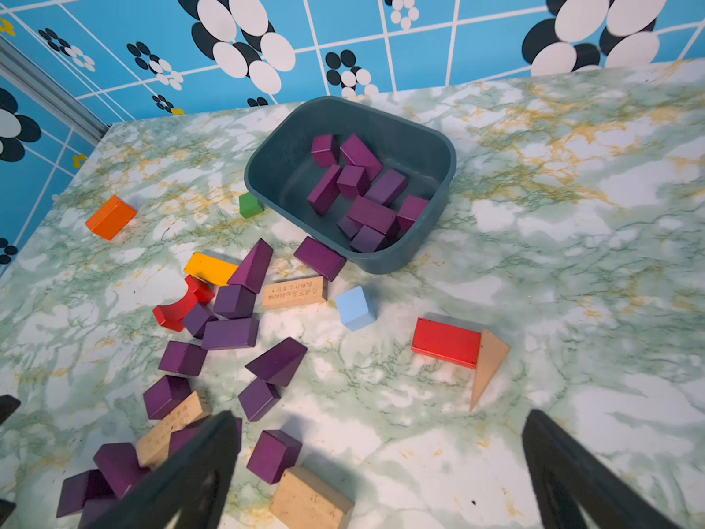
Q: Between the light-blue cube at pixel (357, 311) and the purple bar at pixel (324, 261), which object is the farther one from the gripper's fingertips?
1) the purple bar
2) the light-blue cube
A: 1
Q: Moving the purple bar horizontally to reach the red block at pixel (445, 342): right or left?
1) right
2) left
A: 1
Q: Is 30 centimetres of forward travel enough to carry the fingertips beyond the point where they line up with the red block at pixel (445, 342)?
1) No
2) Yes
A: 2
Q: Relative to where the red block at pixel (445, 342) is in the frame, is the purple bar up or down?
1) down
2) up
A: 2
